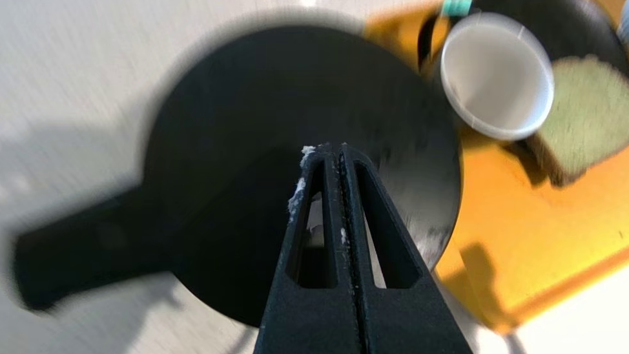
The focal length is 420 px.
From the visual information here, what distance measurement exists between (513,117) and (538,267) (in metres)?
0.168

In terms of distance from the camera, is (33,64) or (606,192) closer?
(33,64)

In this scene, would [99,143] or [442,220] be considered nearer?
[442,220]

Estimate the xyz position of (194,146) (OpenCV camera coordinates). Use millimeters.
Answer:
(-46, -12, 156)

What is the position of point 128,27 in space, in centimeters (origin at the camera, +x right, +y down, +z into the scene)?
(-16.5, -13.2, 35.9)

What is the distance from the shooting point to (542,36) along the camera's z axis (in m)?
0.448

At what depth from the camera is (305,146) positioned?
156mm

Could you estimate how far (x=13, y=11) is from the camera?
337 millimetres

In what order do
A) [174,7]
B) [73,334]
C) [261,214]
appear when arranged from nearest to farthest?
[261,214] → [73,334] → [174,7]

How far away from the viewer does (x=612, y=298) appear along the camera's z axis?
430 millimetres

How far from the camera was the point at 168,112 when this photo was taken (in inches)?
6.28

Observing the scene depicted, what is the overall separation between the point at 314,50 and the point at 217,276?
9.4cm

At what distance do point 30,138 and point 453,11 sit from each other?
40.5cm

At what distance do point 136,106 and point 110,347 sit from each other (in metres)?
0.195

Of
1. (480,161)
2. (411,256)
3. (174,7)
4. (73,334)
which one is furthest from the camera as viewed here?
(480,161)

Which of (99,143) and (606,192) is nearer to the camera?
(99,143)

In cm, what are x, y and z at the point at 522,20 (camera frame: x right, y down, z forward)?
(21.9, -16.5, 44.5)

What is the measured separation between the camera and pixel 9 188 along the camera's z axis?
31.1 centimetres

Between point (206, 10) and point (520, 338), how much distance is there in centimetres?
42.4

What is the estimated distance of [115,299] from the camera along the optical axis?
320 mm

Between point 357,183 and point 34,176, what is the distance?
0.307 m

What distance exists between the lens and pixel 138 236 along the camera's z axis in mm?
151

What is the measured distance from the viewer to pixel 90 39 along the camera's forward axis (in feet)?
1.143
